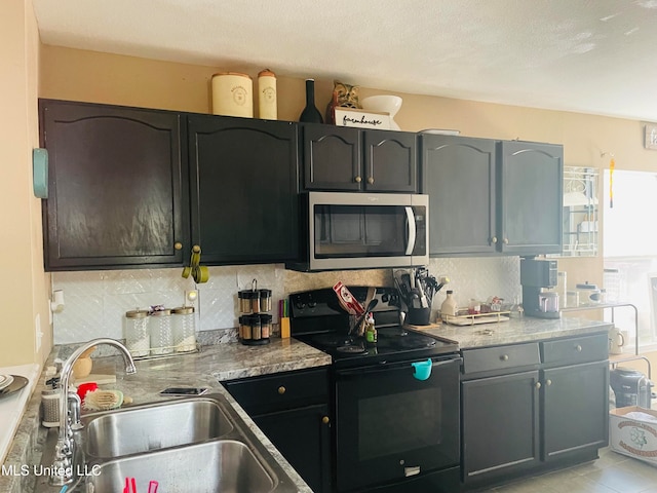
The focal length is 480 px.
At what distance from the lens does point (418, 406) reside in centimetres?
258

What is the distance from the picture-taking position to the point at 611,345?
395 cm

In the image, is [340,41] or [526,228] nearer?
[340,41]

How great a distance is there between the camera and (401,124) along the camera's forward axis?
331 cm

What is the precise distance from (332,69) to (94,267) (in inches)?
67.1

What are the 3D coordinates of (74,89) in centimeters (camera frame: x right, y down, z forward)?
(-130, -80, 246)

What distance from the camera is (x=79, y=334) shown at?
2.48m

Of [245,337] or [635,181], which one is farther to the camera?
[635,181]

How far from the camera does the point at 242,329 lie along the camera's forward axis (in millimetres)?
2711

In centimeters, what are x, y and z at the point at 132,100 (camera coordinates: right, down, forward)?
(-105, -79, 258)

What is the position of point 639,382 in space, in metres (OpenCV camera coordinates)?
(2.40, 1.05, 3.70)

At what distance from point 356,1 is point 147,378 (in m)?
1.85

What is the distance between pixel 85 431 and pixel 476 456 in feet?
7.05

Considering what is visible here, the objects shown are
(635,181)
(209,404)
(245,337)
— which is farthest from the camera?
(635,181)

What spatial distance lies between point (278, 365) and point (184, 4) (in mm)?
1644

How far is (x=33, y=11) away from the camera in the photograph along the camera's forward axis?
2.04 m

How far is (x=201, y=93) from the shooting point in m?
2.73

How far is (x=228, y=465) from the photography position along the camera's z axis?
1430 mm

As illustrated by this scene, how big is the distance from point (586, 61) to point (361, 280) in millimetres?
1856

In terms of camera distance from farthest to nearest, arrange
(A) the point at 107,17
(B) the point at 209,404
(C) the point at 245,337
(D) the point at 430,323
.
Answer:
(D) the point at 430,323
(C) the point at 245,337
(A) the point at 107,17
(B) the point at 209,404

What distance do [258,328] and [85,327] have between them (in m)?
0.89

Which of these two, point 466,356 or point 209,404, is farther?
point 466,356

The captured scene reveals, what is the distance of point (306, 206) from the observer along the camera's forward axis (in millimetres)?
2559
